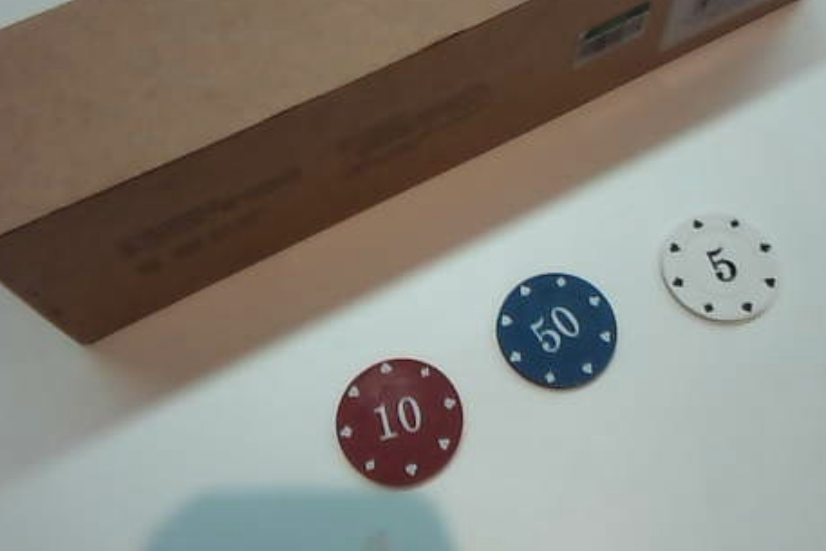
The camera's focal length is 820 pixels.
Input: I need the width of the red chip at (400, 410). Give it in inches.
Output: approx. 1.5 in
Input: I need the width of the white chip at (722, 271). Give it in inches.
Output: approx. 1.5 in
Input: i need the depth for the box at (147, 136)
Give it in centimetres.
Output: approx. 21.5 cm
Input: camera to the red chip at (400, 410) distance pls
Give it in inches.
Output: approx. 9.9 in
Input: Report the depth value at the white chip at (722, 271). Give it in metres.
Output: approx. 0.272 m
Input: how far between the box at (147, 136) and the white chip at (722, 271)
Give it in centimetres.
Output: approx. 18.1 cm
